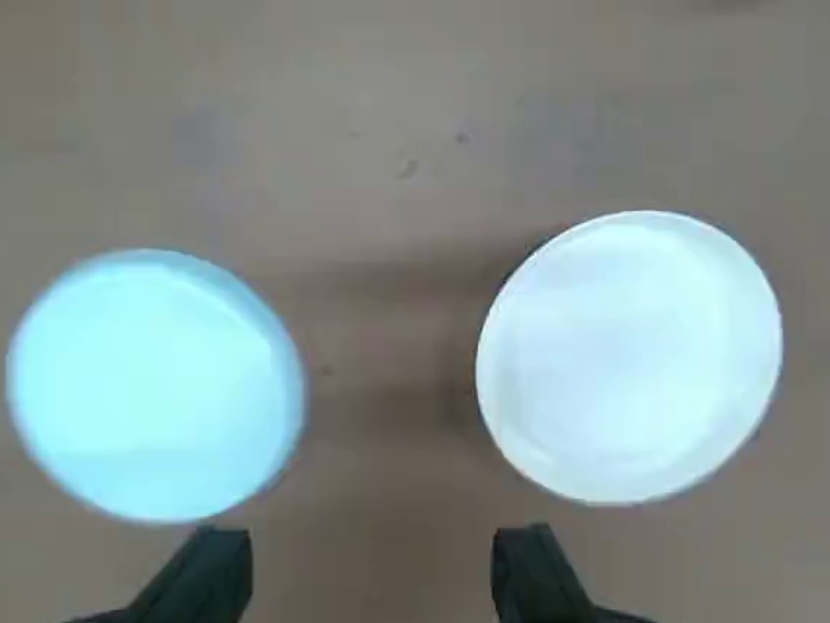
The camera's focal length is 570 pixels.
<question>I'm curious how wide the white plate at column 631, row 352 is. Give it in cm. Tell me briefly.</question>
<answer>I'd estimate 19 centimeters.</answer>
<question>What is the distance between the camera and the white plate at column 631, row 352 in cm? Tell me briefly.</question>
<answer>Its depth is about 36 centimeters.</answer>
